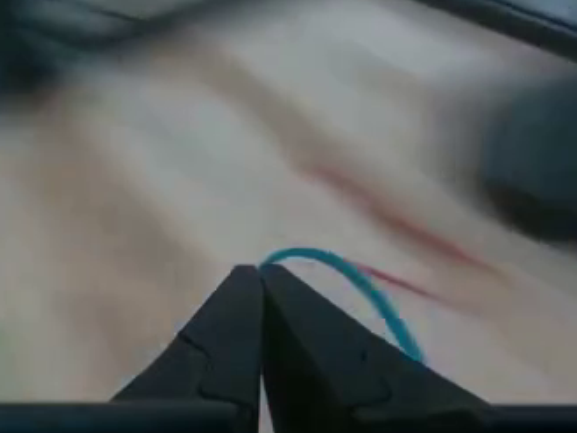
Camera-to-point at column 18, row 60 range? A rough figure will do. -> 515 mm
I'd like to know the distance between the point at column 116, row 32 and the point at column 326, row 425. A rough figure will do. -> 574 mm
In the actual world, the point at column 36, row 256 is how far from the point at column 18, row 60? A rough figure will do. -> 257 mm
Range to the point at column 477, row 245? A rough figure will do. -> 334 mm
